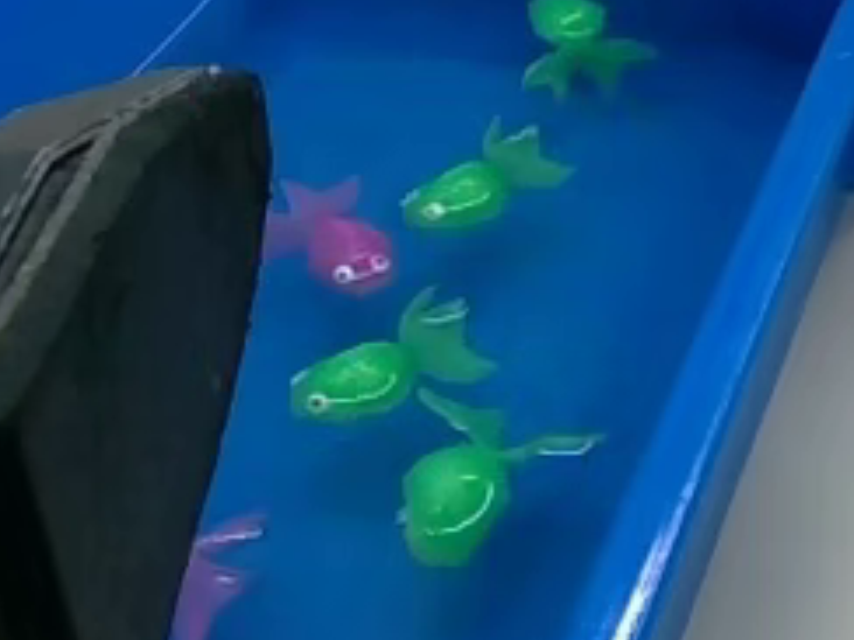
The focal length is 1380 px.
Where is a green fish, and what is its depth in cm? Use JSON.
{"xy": [362, 382], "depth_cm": 26.0}
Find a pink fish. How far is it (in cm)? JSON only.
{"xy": [351, 260], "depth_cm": 29.2}
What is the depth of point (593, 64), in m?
0.35
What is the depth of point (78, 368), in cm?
6.3
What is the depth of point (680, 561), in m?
0.18
